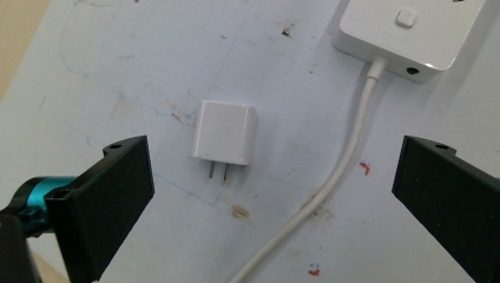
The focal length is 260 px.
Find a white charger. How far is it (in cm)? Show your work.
Pixel: (225, 132)
Edge pixels: (195, 136), (252, 144)
Size in pixels = √((252 − 195)² + (144 − 136)²) = 58 px
Actual size ≈ 4.8 cm
Distance = focal length × actual size ÷ size in pixels = 260 × 4.8 ÷ 58 = 21.5 cm
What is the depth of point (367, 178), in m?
0.211
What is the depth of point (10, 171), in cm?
26.2
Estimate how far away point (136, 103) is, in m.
0.246
